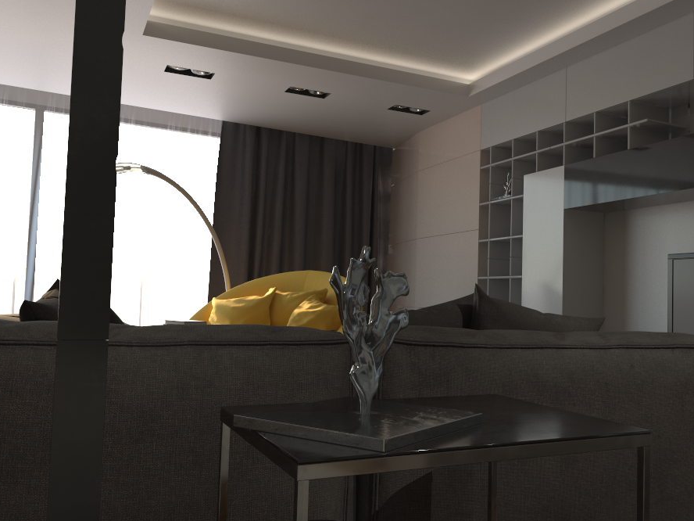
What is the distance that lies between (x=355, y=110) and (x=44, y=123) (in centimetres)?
292

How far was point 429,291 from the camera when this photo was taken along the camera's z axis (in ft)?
21.9

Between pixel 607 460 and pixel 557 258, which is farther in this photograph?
pixel 557 258

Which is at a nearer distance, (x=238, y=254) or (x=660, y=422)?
(x=660, y=422)

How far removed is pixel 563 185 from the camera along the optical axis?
16.0 feet

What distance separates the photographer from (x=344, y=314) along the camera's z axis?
1.08m

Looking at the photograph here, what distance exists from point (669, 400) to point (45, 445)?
1.45 meters

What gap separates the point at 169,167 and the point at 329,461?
667 centimetres

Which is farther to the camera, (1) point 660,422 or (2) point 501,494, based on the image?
(1) point 660,422

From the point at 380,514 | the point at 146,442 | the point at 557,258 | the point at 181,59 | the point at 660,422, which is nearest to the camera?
the point at 146,442

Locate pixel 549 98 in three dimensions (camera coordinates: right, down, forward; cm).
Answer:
(152, -122, 507)

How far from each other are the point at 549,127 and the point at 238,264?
3498mm

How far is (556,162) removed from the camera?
17.2 feet

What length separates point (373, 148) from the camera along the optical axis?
7.88m

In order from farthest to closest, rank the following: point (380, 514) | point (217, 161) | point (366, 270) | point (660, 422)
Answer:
point (217, 161), point (660, 422), point (380, 514), point (366, 270)

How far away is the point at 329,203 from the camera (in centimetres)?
761

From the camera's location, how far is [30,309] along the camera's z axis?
1937mm

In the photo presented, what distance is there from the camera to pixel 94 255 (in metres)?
1.12

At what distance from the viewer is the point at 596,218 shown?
4.96 meters

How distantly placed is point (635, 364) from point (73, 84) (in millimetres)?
1422

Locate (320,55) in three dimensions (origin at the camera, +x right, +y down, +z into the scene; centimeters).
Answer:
(-20, -156, 527)

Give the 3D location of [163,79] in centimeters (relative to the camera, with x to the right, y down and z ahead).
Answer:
(-147, -147, 576)

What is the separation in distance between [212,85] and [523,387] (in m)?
4.82
